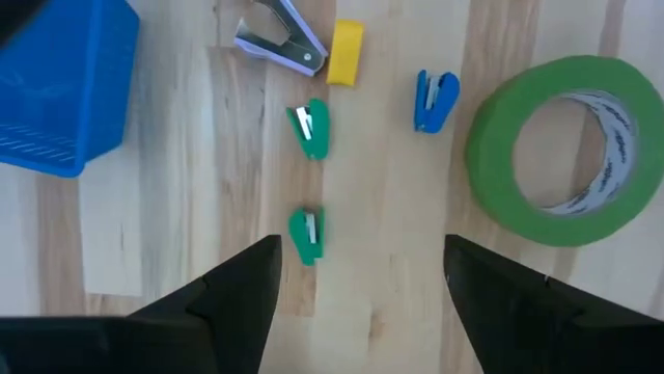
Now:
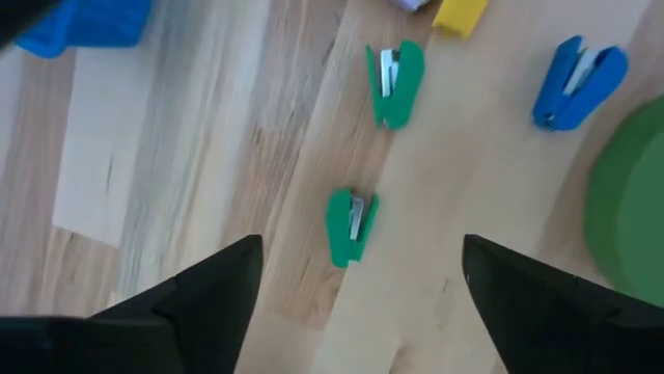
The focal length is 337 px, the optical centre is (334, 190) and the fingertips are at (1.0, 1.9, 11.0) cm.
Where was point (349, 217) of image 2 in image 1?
[306, 228]
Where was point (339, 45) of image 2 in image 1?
[268, 110]
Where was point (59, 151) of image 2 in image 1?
[79, 235]
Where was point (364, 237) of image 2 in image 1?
[321, 239]
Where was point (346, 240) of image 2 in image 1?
[309, 245]
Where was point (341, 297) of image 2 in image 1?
[319, 288]
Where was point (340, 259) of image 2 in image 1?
[308, 259]
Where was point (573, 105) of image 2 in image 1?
[433, 115]
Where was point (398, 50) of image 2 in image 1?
[308, 106]
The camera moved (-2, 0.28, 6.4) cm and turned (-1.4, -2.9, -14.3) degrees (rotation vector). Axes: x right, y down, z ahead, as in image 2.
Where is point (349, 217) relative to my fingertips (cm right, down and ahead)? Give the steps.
In image 1: (306, 228)
Lens distortion: small
Without the rotation = (306, 228) rotated by (1.4, 2.9, 14.3) degrees = (316, 214)
Disparity in x = 316 - 349 = -33 px
Pixels from centre = 316 - 334 = -18 px
Depth = (focal length * move right - pixels from centre * move ahead) / disparity = (337 * (-2) - (-18) * 6.4) / (-33) = (-674 - (-115.2)) / (-33) = -558.8 / (-33) = 16.9 cm
Right of the camera = (x - centre x) * depth / focal length = (349 - 334) * 16.9 / 337 = 0.8 cm
Down from the camera = (y - centre y) * depth / focal length = (217 - 190) * 16.9 / 337 = 1.4 cm
From the fingertips = (right, down, depth) - fingertips = (0.8, 1.4, 16.9) - (1.0, 1.9, 11.0) = (-0.2, -0.5, 5.9) cm
Is that point where the fingertips would close? no
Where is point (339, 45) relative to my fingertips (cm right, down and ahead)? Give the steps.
In image 1: (268, 110)
Lens distortion: small
Without the rotation = (268, 110) rotated by (1.4, 2.9, 14.3) degrees = (308, 90)
Disparity in y = 90 - 45 = 45 px
Pixels from centre = 90 - 190 = -100 px
Depth = (focal length * move down - pixels from centre * move ahead) / disparity = (337 * 0.28 - (-100) * 6.4) / 45 = (94.36 - (-640)) / 45 = 734.36 / 45 = 16.3 cm
Right of the camera = (x - centre x) * depth / focal length = (339 - 334) * 16.3 / 337 = 0.2 cm
Down from the camera = (y - centre y) * depth / focal length = (45 - 190) * 16.3 / 337 = -7.0 cm
From the fingertips = (right, down, depth) - fingertips = (0.2, -7.0, 16.3) - (1.0, 1.9, 11.0) = (-0.8, -8.9, 5.3) cm
Is that point where the fingertips would close? no
